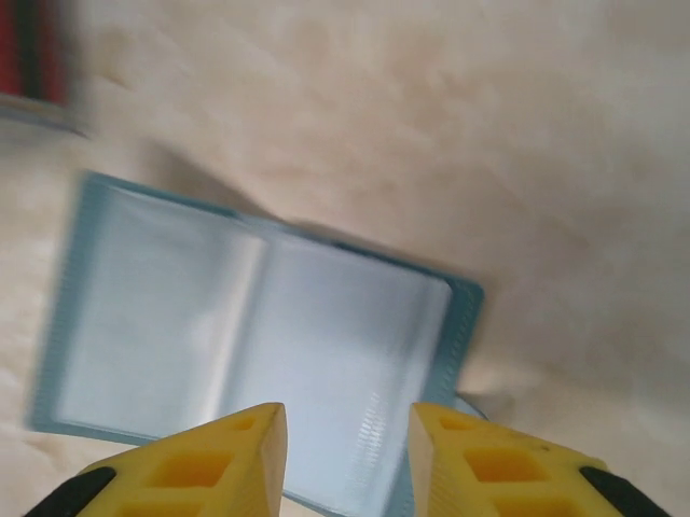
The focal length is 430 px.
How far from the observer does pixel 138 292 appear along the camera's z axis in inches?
6.63

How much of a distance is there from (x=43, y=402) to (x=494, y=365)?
17.2 cm

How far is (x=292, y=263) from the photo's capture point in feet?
0.542

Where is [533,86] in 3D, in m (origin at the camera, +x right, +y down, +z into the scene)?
(0.066, -0.062, 0.147)

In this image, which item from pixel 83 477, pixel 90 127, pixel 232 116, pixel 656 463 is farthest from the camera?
pixel 90 127

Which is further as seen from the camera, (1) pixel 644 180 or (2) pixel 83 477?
(1) pixel 644 180

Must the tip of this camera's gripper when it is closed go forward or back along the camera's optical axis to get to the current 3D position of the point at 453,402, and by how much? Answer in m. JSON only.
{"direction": "forward", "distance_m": 0.058}

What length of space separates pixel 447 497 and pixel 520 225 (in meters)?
0.109

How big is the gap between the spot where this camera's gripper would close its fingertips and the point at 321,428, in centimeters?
7.1

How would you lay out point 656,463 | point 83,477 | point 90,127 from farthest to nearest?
point 90,127
point 656,463
point 83,477

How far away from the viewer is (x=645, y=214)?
0.453 ft

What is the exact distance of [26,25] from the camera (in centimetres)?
18.9

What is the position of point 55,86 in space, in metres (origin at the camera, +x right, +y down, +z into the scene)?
(-0.134, -0.082, 0.195)

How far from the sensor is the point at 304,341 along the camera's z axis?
0.160 m

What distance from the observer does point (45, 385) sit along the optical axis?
6.42 inches

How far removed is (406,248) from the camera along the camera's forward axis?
15.9 cm

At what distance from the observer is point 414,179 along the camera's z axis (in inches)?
6.24

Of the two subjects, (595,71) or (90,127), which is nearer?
(595,71)

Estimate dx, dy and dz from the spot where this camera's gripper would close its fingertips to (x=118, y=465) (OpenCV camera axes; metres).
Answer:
(-0.036, -0.004, -0.028)

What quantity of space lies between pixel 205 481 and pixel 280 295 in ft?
0.310

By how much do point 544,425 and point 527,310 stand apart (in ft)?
0.133

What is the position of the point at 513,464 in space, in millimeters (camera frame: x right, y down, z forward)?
(28, 34, 70)

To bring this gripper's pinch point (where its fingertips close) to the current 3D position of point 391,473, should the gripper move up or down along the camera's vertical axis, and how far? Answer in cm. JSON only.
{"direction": "down", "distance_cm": 4.0}

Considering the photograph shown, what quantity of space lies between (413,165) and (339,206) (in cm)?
3.2

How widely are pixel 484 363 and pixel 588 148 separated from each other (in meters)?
0.082

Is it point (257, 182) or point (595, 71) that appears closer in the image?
point (595, 71)

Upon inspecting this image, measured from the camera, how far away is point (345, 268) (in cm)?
15.9
